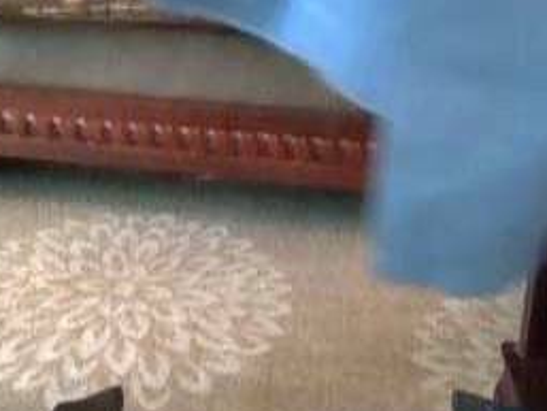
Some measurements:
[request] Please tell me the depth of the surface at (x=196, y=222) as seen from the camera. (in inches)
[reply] 42.8 in
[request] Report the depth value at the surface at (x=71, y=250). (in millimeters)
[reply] 991 mm
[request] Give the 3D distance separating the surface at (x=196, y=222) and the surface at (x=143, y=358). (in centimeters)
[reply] 32.6 cm
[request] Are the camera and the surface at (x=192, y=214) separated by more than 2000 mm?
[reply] no
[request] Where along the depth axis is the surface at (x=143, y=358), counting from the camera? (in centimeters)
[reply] 78.3 cm
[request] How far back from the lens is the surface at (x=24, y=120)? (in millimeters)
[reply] 1023 mm
